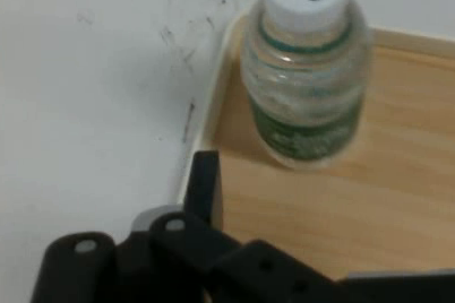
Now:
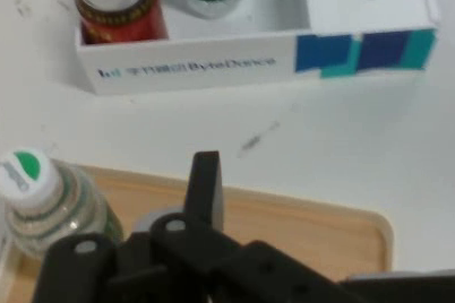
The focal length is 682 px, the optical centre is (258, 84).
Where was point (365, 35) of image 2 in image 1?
out of view
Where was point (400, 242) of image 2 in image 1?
out of view
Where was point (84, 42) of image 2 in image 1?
out of view
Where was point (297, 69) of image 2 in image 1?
out of view
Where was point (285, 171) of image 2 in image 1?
out of view
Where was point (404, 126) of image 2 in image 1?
out of view
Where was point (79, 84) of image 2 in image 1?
out of view
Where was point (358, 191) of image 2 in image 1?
out of view
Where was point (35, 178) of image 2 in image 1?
out of view
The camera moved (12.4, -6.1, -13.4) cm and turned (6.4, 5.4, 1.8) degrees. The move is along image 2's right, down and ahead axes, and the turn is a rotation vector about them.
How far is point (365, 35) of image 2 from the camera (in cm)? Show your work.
In image 1: out of view, so can't triangulate
Depth by eye ≈ 56.2 cm
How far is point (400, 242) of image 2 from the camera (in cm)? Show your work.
In image 1: out of view, so can't triangulate
Depth by eye ≈ 55.0 cm
